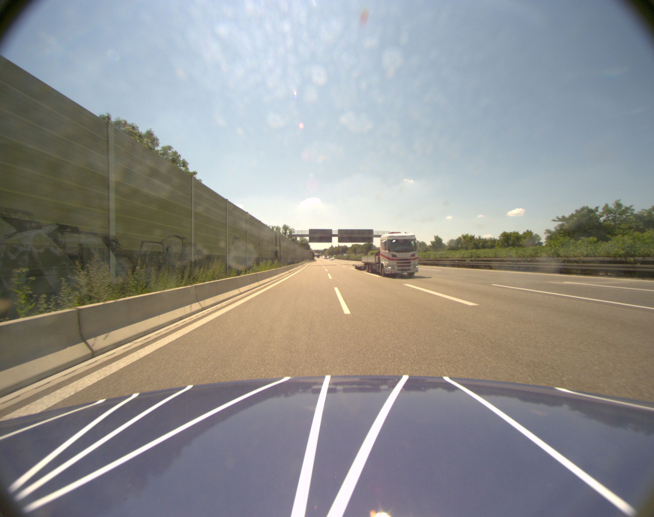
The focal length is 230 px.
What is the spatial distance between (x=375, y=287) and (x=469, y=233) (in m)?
63.2

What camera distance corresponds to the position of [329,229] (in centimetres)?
5985

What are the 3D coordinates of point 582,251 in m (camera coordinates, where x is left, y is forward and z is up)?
(-16.84, 15.21, 0.65)

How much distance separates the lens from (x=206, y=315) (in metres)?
7.40

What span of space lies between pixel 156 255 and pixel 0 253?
403cm

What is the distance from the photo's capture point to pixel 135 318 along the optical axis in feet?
16.5

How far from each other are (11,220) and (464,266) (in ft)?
107

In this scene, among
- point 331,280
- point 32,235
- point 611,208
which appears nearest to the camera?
point 32,235

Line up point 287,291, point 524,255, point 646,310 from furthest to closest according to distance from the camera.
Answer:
point 524,255 > point 287,291 > point 646,310

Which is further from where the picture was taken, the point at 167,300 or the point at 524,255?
the point at 524,255

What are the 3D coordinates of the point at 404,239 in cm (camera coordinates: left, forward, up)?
(-663, 2004, 186)

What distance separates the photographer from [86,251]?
587 centimetres

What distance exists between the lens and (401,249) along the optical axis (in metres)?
19.9

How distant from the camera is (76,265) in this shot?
5150 mm

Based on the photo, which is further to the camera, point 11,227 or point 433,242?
point 433,242

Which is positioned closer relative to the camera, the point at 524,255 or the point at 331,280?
the point at 331,280

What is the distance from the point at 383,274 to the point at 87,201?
19.4m

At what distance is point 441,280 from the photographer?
48.4 feet

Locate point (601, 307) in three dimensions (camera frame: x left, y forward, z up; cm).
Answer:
(-811, 683, -137)

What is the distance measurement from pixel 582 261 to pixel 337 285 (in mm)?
15879

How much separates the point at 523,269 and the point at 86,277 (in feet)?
87.8

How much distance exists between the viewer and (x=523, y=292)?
9468 mm

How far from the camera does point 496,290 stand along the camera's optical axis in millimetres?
10428
